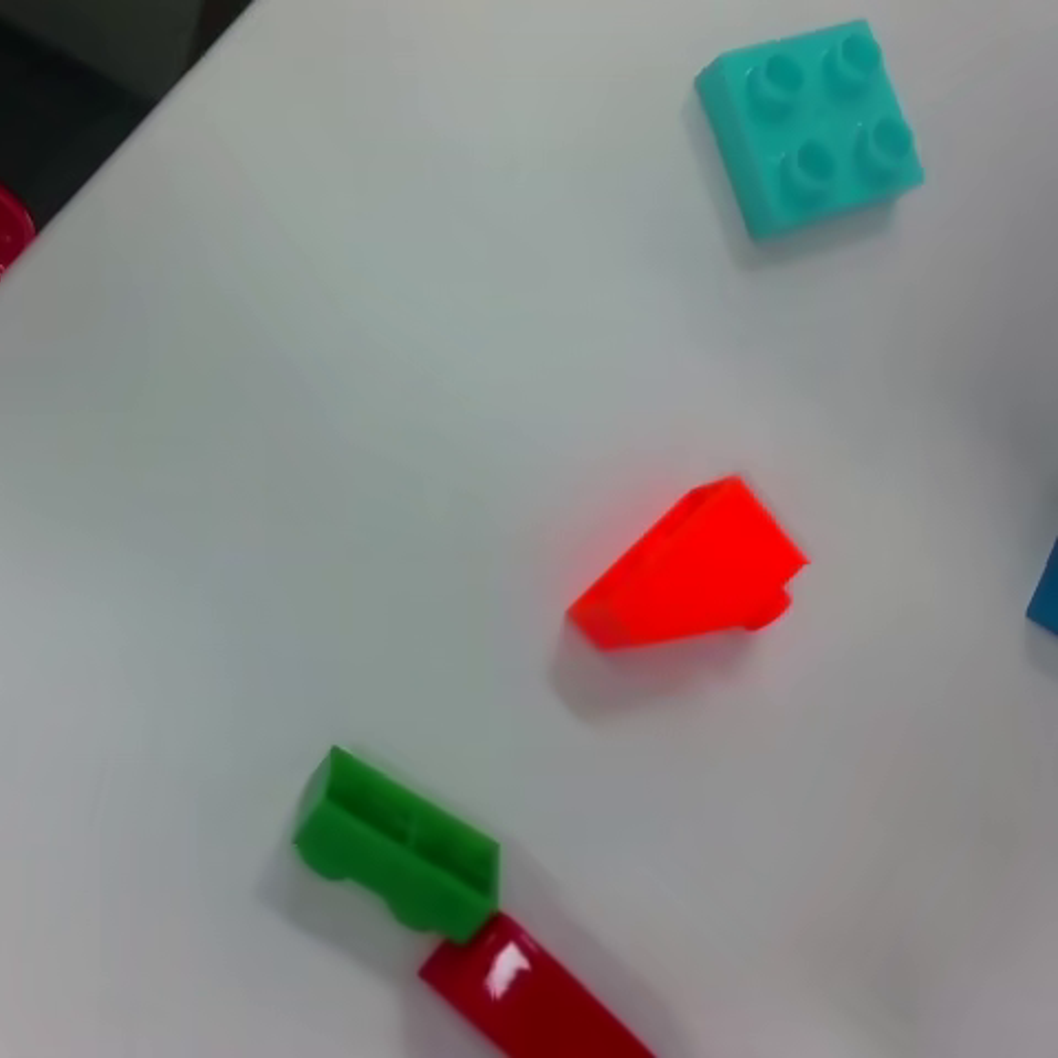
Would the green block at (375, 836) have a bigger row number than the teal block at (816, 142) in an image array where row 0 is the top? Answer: yes
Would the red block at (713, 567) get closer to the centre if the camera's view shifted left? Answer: no
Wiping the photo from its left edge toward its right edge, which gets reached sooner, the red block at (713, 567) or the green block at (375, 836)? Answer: the green block
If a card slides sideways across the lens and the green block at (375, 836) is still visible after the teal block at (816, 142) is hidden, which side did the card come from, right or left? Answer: right
